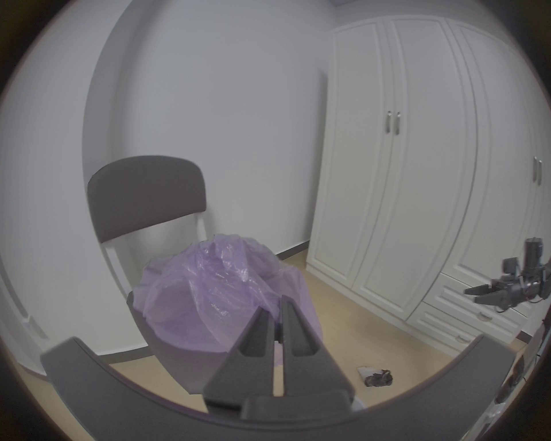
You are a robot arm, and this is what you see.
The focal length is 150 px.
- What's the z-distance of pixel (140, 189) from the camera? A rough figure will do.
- About 32 cm from the camera.
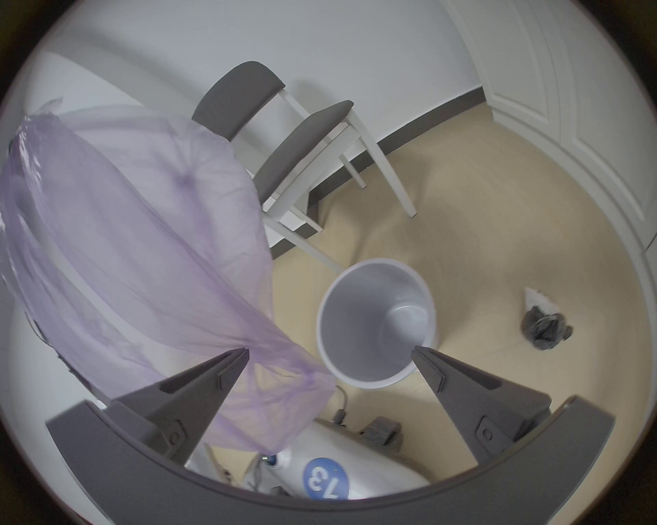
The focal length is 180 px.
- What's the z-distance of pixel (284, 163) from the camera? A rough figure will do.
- About 37 cm from the camera.
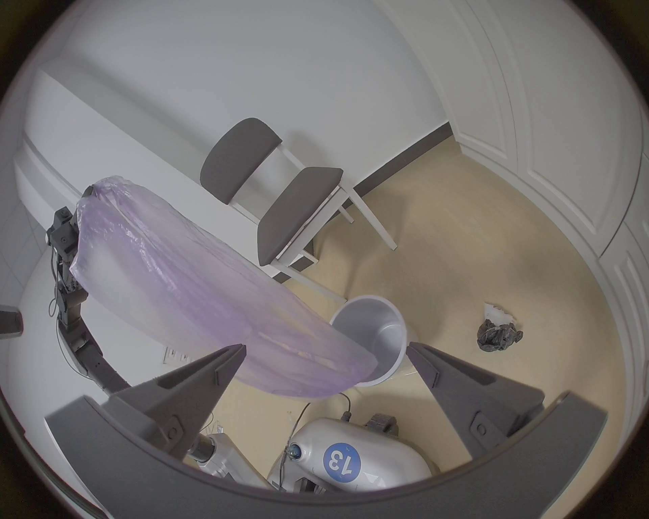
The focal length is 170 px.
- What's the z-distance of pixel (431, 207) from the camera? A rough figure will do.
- About 69 cm from the camera.
